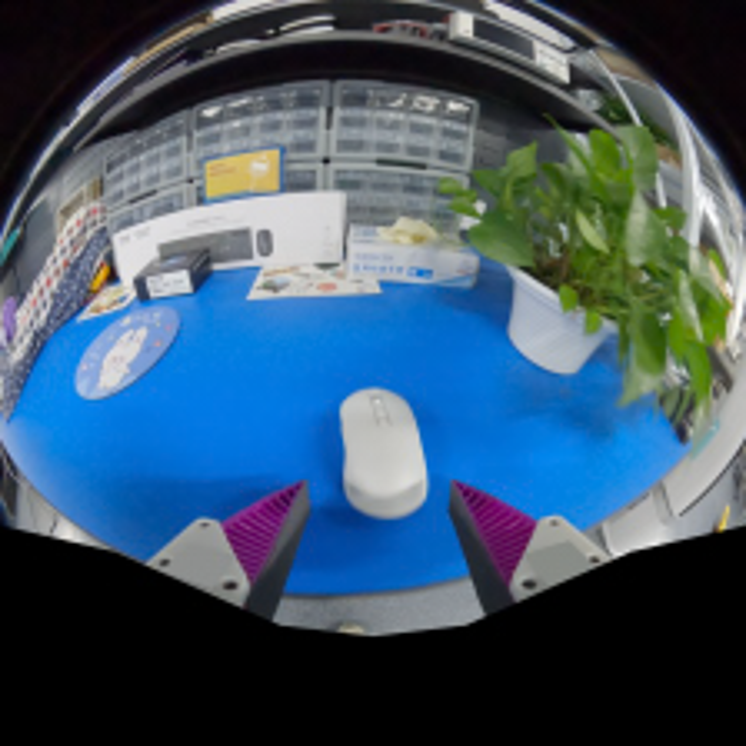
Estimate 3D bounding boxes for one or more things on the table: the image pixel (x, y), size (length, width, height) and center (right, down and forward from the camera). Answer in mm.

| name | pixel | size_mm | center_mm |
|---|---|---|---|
| white computer mouse | [384, 464] | [108, 58, 35] | [6, 60, 220] |

